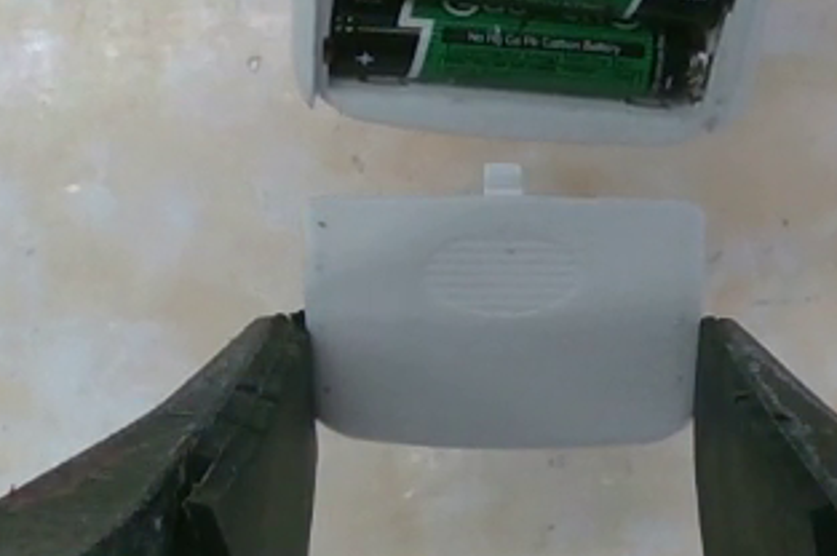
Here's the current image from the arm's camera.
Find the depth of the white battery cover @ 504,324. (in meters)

~0.143m.

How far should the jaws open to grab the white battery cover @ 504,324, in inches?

~1.9in.

